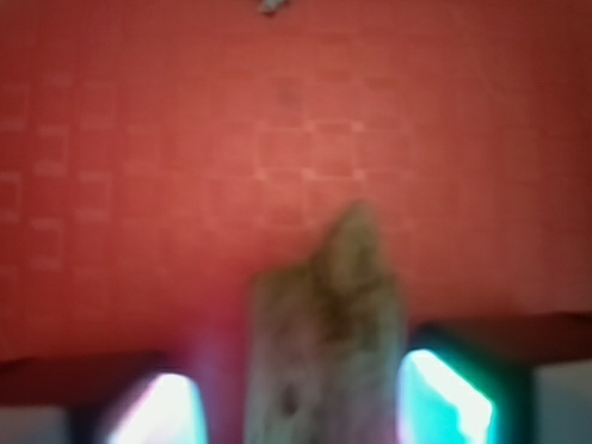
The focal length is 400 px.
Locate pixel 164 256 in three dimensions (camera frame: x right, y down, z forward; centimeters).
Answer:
(-2.4, 0.6, 7.2)

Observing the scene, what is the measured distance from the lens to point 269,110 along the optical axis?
75mm

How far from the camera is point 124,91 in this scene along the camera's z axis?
7.4 cm

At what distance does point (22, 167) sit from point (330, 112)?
0.196ft

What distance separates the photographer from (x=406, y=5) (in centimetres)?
7.6

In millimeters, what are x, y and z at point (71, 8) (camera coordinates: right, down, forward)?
(-44, -42, 75)

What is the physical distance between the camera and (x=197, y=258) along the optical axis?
0.073 m

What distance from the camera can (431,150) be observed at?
0.075 m

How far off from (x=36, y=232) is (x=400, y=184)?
6.9 cm

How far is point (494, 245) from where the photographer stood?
0.241 ft

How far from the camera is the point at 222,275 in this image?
0.072 m

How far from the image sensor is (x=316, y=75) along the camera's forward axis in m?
0.075

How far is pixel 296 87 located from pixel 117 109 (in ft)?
0.112

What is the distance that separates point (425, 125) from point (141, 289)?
0.202ft

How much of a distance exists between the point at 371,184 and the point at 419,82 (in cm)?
2.2

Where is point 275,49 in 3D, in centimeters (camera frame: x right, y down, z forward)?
(-0.4, -3.3, 7.5)

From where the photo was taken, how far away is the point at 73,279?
0.236 ft

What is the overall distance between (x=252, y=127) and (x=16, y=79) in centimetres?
4.8
